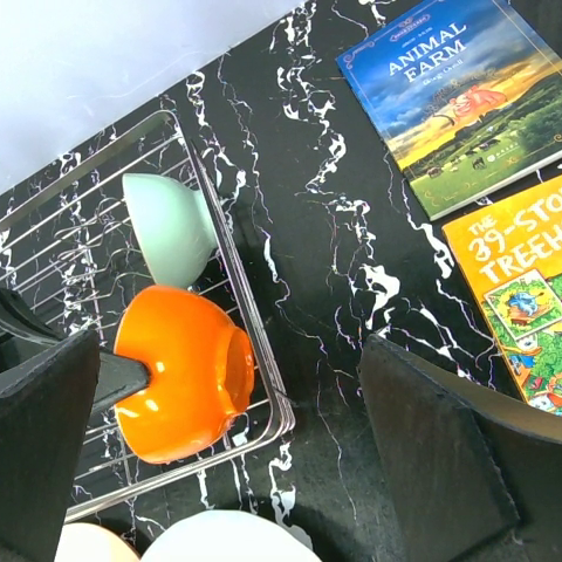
**Question:** To reach the orange book at (x=526, y=251) starting at the orange-red mug, which would be the wrong way to move in the image, left or right?
**Answer:** left

**Question:** Is the orange book at (x=526, y=251) closer to the left or right edge of the photo?
**Answer:** right

**Question:** Suppose the picture is spun 180°: on which side of the blue book at (x=474, y=104) does the orange-red mug land, right or left?
**Answer:** right

**Question:** If the gripper pulled the blue book at (x=474, y=104) sideways toward itself, which way would the blue book at (x=474, y=104) slide, left or right, from the camera's view?
**Answer:** left

**Question:** With pixel rows counted downward from the top edge, which has the larger row number, the blue book at (x=474, y=104) or the orange-red mug?
**Answer:** the orange-red mug

